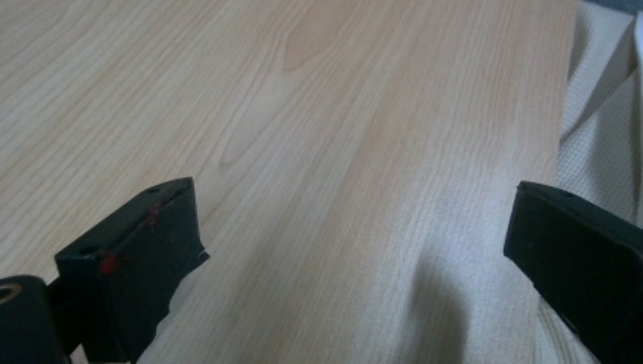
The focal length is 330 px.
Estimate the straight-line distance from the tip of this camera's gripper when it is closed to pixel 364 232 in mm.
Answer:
16

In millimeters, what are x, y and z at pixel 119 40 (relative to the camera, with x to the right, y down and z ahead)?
(-105, -74, 169)

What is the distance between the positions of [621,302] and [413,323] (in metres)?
0.060

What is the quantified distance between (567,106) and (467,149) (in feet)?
0.254

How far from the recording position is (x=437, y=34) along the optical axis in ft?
0.572

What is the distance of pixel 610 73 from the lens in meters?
0.184

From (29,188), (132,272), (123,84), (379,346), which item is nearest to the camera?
(132,272)

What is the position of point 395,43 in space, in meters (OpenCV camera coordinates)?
(0.038, -0.072, 0.171)

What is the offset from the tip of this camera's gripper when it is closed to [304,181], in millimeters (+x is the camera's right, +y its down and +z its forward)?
(-17, -8, 19)

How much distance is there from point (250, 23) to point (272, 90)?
5.0 cm

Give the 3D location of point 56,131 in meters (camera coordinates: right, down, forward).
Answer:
(-0.115, -0.022, 0.142)

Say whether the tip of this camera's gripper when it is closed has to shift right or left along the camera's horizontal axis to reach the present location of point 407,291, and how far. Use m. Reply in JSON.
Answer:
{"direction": "right", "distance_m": 0.020}

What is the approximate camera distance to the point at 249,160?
137 millimetres

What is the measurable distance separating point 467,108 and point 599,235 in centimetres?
10.0

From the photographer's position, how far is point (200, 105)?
0.150 metres

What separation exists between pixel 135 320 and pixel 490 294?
0.108m

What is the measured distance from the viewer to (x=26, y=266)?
0.379ft

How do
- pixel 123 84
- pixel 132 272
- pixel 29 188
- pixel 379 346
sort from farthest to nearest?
pixel 123 84
pixel 29 188
pixel 379 346
pixel 132 272

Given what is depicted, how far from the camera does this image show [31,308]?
0.053 meters

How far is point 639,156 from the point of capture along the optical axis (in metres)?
0.157

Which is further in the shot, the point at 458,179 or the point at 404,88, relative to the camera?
the point at 404,88

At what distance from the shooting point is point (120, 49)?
166 millimetres

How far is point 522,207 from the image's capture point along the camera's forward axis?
0.273 ft

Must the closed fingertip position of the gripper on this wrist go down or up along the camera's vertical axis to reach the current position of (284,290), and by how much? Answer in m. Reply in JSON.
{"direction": "down", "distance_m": 0.030}

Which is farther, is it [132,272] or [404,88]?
[404,88]

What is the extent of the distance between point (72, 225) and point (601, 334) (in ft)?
0.525

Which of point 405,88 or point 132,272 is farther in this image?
point 405,88
